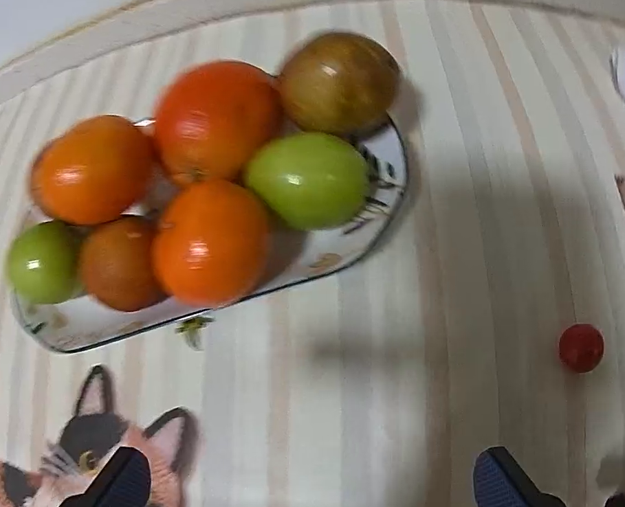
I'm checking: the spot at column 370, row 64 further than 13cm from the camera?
yep

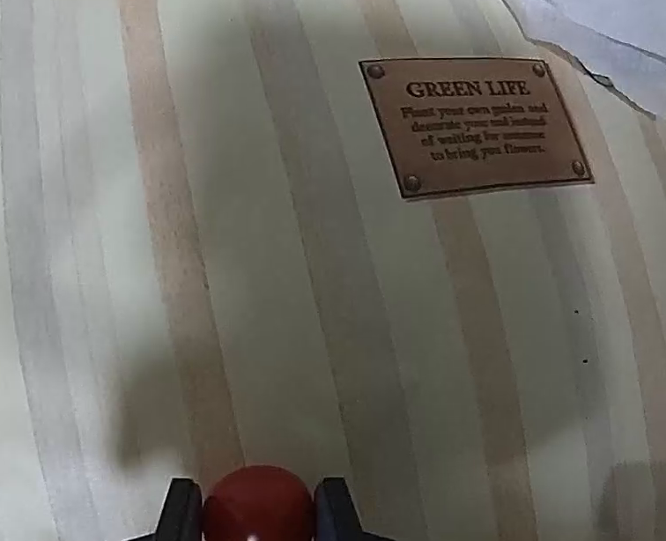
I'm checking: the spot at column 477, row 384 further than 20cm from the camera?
nope

